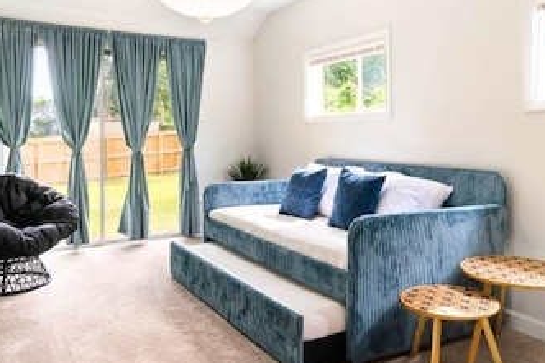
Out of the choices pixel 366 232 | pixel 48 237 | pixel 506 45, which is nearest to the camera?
pixel 366 232

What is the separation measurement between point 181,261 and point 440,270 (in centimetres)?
204

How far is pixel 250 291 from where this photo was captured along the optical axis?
2.86 meters

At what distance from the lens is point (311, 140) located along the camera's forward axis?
5.09 meters

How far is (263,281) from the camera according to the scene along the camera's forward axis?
10.1ft

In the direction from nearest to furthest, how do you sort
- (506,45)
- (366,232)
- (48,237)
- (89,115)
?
(366,232) → (506,45) → (48,237) → (89,115)

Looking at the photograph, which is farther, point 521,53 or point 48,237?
point 48,237

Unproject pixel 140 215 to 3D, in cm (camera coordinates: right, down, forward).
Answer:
(-143, 35, 551)

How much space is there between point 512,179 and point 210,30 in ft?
13.1

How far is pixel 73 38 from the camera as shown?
5065 millimetres

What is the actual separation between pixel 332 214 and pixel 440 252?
3.03 feet

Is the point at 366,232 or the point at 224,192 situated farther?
the point at 224,192

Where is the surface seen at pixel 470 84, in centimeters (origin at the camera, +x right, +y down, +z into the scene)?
(134, -66, 316)

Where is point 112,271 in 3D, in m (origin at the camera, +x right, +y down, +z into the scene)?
(-1.36, 0.75, 4.41)

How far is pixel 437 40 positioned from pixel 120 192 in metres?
3.74

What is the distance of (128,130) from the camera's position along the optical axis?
5.40 meters

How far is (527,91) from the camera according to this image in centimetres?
278

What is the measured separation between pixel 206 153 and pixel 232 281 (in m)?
3.11

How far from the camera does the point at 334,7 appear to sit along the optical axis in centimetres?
456

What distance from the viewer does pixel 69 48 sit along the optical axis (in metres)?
5.05

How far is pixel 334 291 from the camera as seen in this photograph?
2.68 meters

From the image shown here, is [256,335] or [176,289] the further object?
[176,289]

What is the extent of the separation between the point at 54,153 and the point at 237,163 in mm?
2041
